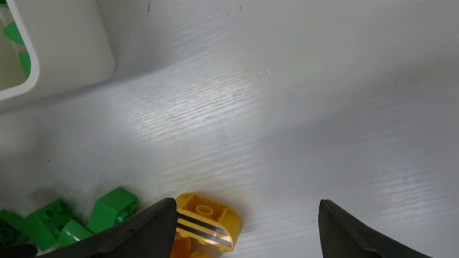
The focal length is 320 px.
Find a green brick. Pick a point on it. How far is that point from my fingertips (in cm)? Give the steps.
Where the fingertips would meet: at (246, 206), depth: about 14.9 cm
Green brick: at (8, 234), depth: about 27.8 cm
Forward = object depth - fingertip depth = 27.8 - 14.9 = 12.9 cm
Right of the fingertips: about -21.4 cm
Down from the fingertips: about 4.2 cm
Total distance = sqrt(forward^2 + right^2 + down^2) = sqrt(12.9^2 + (-21.4)^2 + 4.2^2) = 25.3 cm
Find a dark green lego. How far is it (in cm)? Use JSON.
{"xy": [115, 207], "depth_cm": 24.4}
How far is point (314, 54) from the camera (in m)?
0.219
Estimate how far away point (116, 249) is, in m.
0.088
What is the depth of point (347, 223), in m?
0.109
